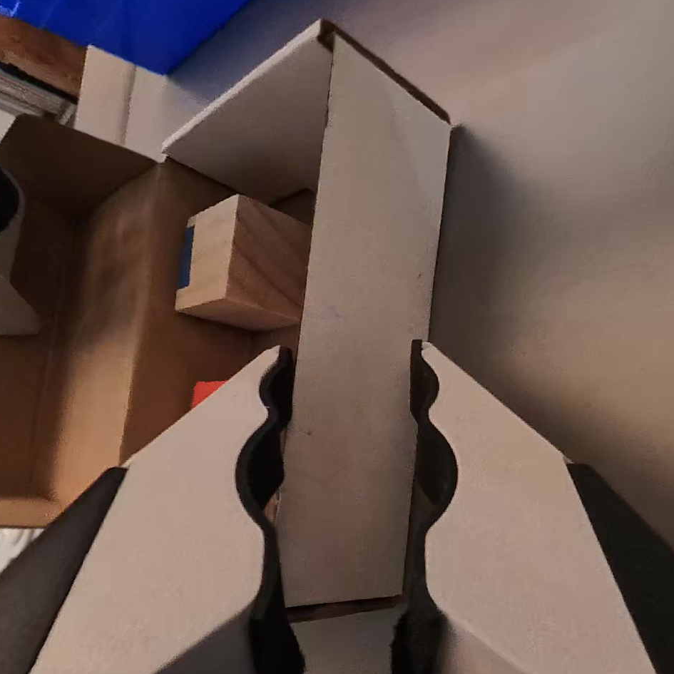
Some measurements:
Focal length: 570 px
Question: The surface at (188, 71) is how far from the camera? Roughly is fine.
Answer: About 40 cm

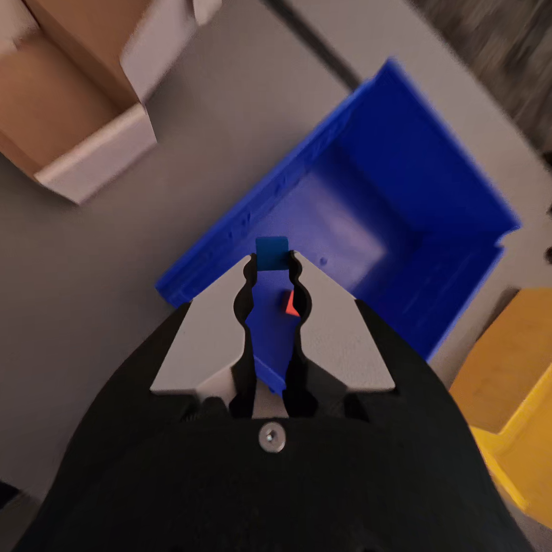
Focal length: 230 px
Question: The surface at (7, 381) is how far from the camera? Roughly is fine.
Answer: About 22 cm

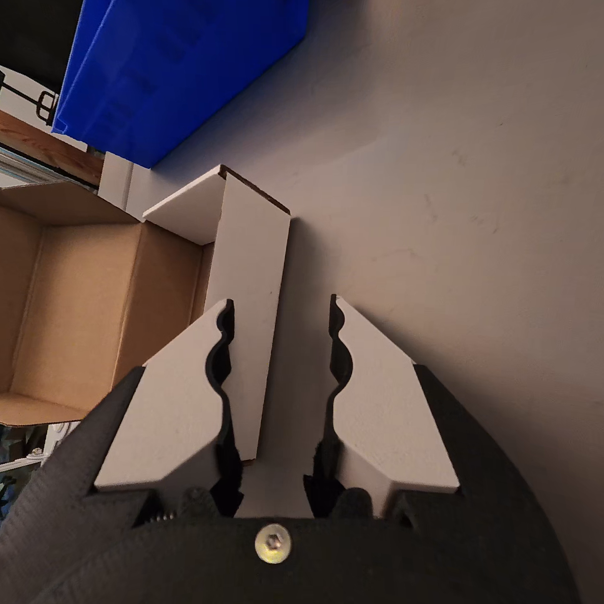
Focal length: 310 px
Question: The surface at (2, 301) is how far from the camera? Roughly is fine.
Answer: About 23 cm

